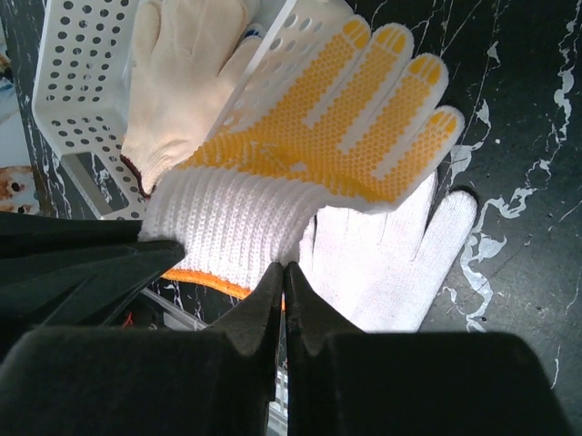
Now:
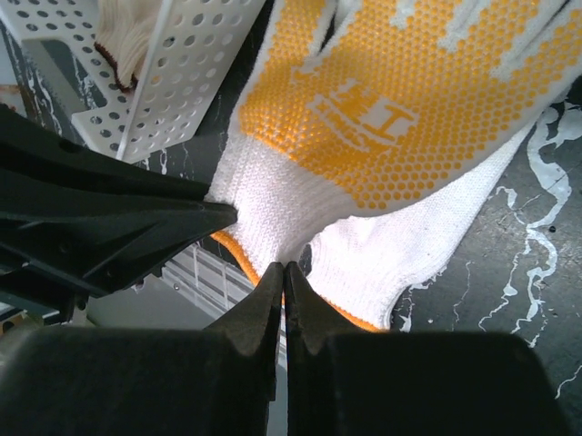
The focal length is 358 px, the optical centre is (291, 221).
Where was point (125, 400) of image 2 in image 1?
on the gripper
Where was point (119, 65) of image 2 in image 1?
[143, 176]
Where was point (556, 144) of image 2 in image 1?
[479, 261]
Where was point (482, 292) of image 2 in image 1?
hidden
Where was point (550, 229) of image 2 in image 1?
[483, 320]
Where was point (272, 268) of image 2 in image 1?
on the gripper
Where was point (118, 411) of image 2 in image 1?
on the gripper
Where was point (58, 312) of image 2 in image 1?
hidden
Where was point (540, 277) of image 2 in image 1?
hidden
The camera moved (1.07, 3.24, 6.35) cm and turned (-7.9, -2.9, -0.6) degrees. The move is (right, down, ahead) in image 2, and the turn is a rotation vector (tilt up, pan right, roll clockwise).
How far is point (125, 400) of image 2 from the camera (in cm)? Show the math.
Same point in image 1: it moves with the camera, so can't triangulate
Estimated depth ~ 2.9 cm
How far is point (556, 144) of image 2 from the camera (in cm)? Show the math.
Same point in image 1: (479, 261)
Lens distortion: small
Corrected for the turn = (479, 261) rotated by (7.9, 2.9, 0.6) degrees = (501, 214)
Parallax in y = 214 - 144 = 70 px
Pixels from centre = 214 - 221 = -7 px
Depth = (focal length * move down - pixels from centre * move ahead) / parallax = (358 * 3.24 - (-7) * 6.35) / 70 = (1159.92 - (-44.45)) / 70 = 1204.37 / 70 = 17.2 cm
